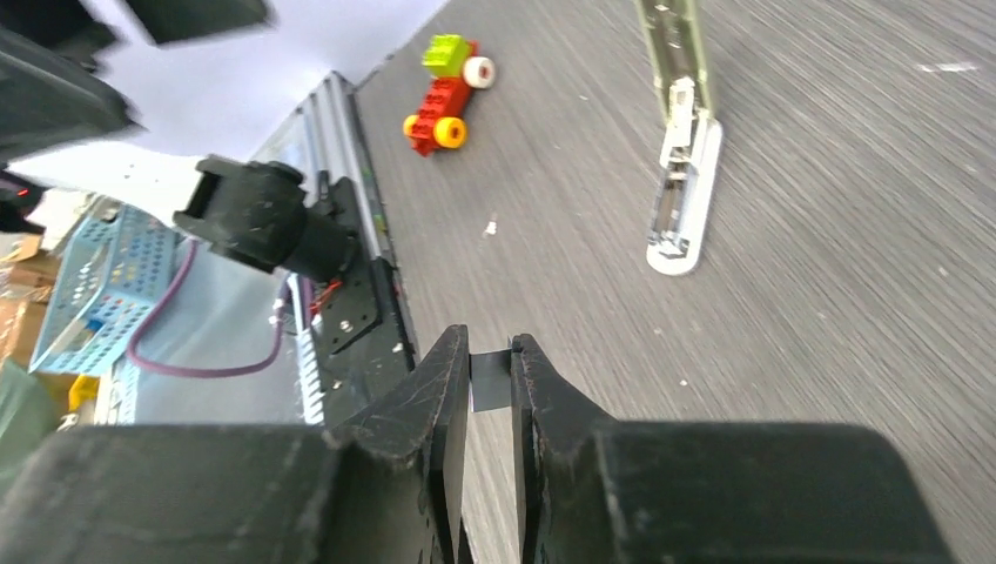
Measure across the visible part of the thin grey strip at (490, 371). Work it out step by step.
True size: about 1.7 cm
Endpoints: (490, 351), (490, 409)
Size in the image = 409 - 351 = 58 px
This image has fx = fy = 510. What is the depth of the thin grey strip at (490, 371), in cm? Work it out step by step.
Distance from the camera = focal length * true size / size in the image = 510 * 1.7 / 58 = 14.9 cm
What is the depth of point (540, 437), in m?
0.07
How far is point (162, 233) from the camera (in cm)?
80.6
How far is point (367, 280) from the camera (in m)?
0.47
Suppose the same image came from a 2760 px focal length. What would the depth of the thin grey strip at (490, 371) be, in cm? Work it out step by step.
Distance from the camera = focal length * true size / size in the image = 2760 * 1.7 / 58 = 80.9 cm
